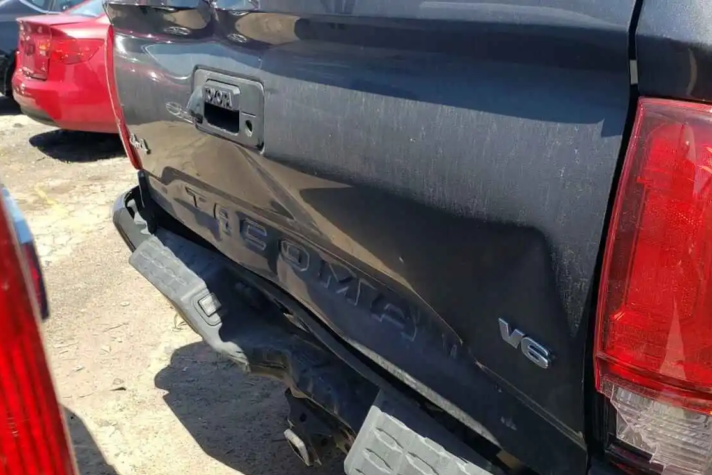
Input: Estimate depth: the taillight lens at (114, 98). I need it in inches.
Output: around 134.9in
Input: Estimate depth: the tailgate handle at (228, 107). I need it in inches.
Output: around 112.2in
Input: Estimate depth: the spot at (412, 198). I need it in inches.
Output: around 96.8in
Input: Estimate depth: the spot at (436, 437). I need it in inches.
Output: around 100.8in
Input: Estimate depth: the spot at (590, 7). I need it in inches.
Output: around 85.6in
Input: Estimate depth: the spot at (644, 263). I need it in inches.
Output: around 84.3in
